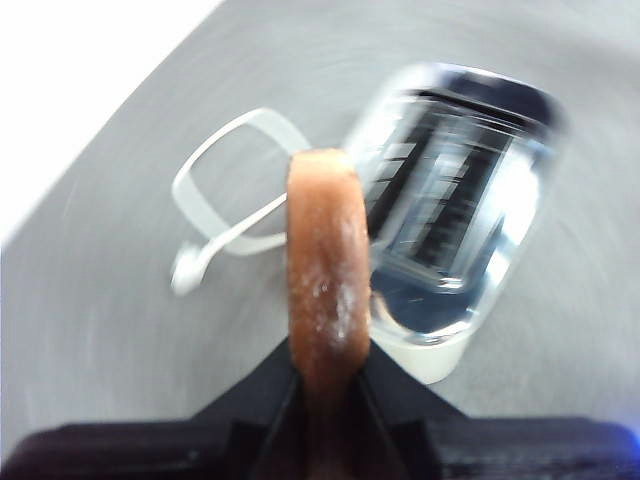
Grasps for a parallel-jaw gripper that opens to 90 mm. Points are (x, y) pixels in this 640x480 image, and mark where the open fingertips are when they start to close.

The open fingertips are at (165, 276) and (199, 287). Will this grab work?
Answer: No

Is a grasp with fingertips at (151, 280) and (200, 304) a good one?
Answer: No

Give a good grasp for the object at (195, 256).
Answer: [[179, 252], [211, 263]]

